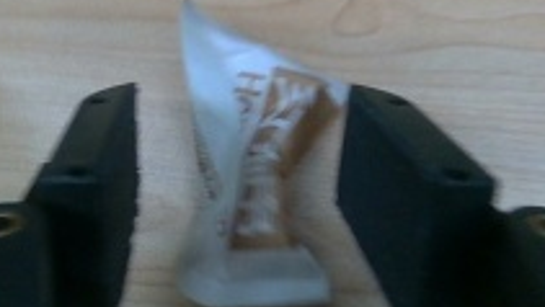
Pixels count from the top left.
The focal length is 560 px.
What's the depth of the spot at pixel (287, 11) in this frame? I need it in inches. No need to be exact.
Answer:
around 6 inches
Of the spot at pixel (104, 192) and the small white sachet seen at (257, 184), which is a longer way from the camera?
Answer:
the small white sachet seen at (257, 184)
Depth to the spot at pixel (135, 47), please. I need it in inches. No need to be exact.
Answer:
around 6 inches
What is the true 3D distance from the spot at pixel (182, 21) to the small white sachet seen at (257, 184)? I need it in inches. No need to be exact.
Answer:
around 2 inches
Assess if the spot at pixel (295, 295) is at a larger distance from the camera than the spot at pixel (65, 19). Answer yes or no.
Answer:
no
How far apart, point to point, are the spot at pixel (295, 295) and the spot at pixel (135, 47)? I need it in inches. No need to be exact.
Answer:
around 3 inches
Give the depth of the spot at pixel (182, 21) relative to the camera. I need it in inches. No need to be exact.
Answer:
around 6 inches
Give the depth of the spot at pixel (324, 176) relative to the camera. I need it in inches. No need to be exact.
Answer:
around 5 inches
